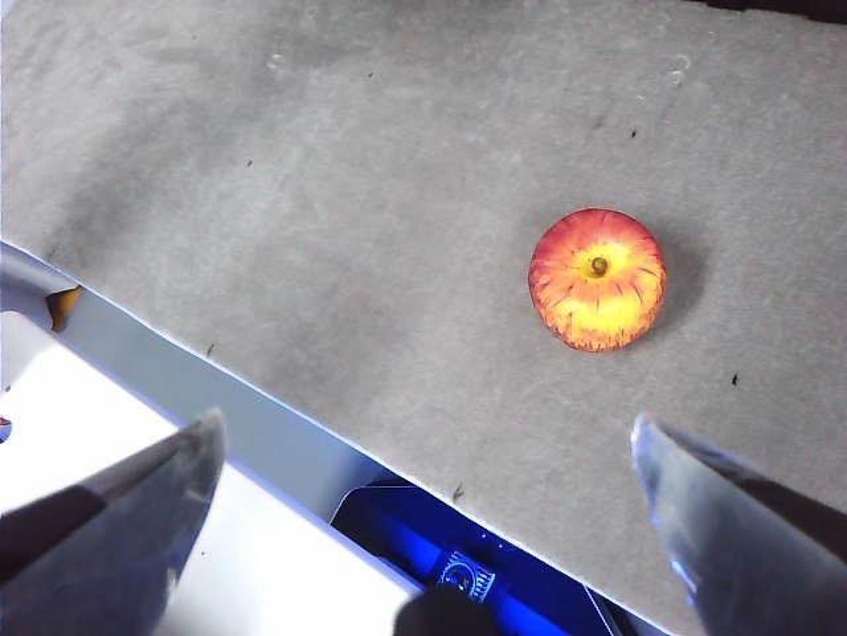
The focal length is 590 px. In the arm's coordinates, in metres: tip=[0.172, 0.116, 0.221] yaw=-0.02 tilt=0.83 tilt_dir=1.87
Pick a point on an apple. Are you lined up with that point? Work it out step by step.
Apple: pixel (598, 274)
Going straight down, the gripper lands at: (557, 517)
Gap right in the image ≈ 0.036 m
Gap up in the image ≈ 0.110 m
Image right, in the arm's axes = (cos(yaw), sin(yaw)) = (cos(-0.02), sin(-0.02)) = (1.000, -0.020)
Image up, in the arm's axes = (-sin(yaw), cos(yaw)) = (0.020, 1.000)
Move = gap right · image right + gap up · image up = 0.036 · (1.000, -0.020) + 0.110 · (0.020, 1.000) = (0.038, 0.109) m
Target = tip + move = (0.172, 0.116) + (0.038, 0.109) = (0.210, 0.225) m
Length of the move = √(0.038² + 0.109²) = 0.115 m
Lined up (within 0.02 m)? 0.115 ≥ 0.02, so no
